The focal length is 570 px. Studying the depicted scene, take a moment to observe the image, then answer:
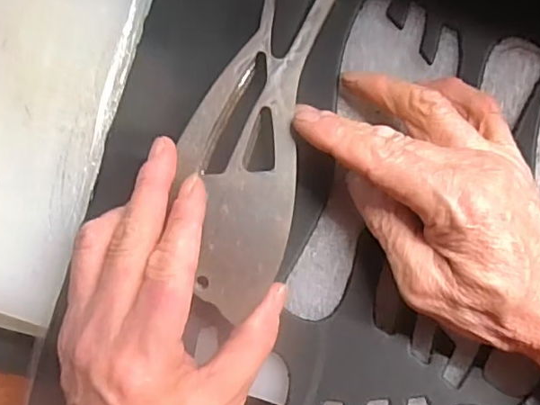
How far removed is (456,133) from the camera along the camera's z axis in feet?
0.907

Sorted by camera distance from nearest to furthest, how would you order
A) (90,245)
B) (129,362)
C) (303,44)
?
1. (129,362)
2. (90,245)
3. (303,44)

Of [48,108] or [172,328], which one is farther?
[48,108]

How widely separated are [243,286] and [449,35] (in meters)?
0.182

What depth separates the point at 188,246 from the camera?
9.72 inches

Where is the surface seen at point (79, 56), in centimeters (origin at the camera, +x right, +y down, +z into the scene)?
(-10.4, -7.9, 30.7)

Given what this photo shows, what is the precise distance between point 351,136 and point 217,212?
0.073 m

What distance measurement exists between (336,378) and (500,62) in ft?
0.643

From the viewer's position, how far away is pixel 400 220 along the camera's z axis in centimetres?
26.8

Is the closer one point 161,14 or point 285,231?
point 285,231

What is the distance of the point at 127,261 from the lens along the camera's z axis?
24.4 cm

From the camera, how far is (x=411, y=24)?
1.050ft

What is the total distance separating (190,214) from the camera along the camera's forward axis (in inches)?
9.92

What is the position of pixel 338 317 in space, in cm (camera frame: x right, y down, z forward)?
(3.5, 6.0, 29.4)

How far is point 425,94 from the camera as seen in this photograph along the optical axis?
28.2 cm

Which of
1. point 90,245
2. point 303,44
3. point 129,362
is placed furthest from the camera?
point 303,44

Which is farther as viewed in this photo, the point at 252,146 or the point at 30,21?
the point at 30,21

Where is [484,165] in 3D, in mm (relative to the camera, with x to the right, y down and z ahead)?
(95, -16, 255)

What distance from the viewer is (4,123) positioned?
30.1 centimetres

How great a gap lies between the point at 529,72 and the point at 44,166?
27.1 cm

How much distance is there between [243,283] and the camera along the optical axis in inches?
10.63

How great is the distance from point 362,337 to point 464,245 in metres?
0.079

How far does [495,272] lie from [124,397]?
162 mm
